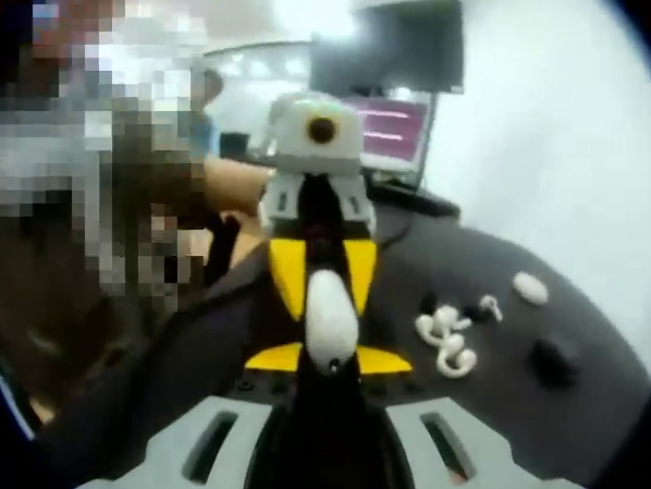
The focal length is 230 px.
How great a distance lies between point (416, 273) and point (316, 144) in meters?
0.17

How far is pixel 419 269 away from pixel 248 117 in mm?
2713

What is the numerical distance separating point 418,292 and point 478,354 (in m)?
0.09

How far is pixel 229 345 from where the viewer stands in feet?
0.37

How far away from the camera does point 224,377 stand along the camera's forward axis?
3.64 inches

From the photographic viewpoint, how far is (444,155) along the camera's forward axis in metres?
1.54

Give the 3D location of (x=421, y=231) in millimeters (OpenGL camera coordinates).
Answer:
(195, 26, -438)

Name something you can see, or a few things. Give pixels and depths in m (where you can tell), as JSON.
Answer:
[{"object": "lit monitor", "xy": [389, 125], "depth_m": 0.672}, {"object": "black case", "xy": [552, 359]}]

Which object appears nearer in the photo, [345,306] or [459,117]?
[345,306]

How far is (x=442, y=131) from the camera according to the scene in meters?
1.60

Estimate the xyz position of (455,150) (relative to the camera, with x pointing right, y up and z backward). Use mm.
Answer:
(903, 650, -1327)

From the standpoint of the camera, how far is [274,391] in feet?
0.22

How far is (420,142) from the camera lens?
609mm

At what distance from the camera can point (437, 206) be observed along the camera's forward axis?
1189 mm

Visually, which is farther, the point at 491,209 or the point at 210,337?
the point at 491,209

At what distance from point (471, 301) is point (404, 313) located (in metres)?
0.09

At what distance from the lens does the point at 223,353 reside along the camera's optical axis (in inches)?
4.20

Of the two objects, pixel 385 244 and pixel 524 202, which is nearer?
pixel 385 244
